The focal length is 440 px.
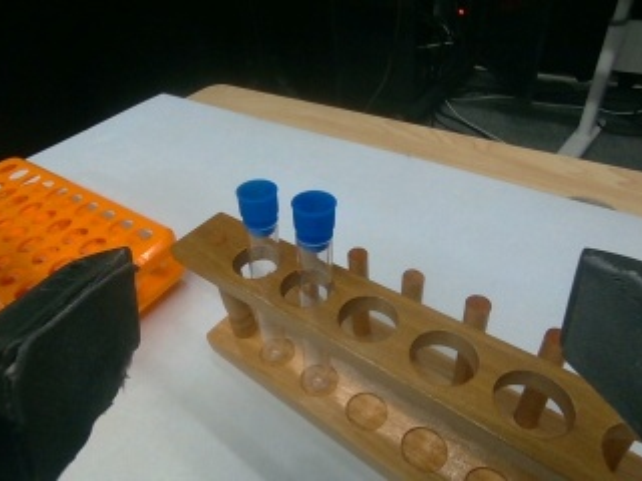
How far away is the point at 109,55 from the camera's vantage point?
3.981 ft

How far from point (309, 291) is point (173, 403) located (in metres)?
0.123

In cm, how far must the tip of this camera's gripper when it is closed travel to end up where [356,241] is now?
21.9

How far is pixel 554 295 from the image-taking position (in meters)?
0.273

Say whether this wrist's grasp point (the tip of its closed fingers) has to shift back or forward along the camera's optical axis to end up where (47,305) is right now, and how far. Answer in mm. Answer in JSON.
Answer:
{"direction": "back", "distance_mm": 50}

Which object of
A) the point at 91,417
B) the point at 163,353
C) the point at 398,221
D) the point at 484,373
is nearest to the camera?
the point at 91,417

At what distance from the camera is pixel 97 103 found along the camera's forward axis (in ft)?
4.032

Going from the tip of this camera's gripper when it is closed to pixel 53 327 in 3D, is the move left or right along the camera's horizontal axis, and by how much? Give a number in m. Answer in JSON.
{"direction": "left", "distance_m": 0.042}

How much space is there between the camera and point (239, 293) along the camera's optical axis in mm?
189

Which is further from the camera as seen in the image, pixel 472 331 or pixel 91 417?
pixel 472 331

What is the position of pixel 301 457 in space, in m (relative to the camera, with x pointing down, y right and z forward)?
(0.107, -0.009, 0.213)

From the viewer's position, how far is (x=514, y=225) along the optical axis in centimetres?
32.7

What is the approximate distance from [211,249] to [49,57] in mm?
1178

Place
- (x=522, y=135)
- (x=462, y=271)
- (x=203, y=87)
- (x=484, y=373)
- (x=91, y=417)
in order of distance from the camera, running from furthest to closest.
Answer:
1. (x=522, y=135)
2. (x=203, y=87)
3. (x=462, y=271)
4. (x=484, y=373)
5. (x=91, y=417)

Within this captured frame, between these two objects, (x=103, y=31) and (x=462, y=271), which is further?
(x=103, y=31)

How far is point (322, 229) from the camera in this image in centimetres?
15.8

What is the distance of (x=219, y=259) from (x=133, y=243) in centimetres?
11.5

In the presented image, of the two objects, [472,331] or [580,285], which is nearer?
[580,285]

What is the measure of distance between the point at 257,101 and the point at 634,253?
18.92 inches

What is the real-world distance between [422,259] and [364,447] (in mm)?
146

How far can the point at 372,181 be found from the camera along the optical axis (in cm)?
39.2

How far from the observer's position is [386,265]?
1.013ft

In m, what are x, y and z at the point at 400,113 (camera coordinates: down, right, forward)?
(-0.487, 0.302, 1.677)

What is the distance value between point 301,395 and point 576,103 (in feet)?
6.645

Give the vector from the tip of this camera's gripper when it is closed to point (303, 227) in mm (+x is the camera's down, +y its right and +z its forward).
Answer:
(-11, -11, 45)

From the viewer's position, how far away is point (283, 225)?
1.166ft

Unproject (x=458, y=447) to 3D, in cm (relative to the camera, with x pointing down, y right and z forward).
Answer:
(9.2, 6.1, 19.5)
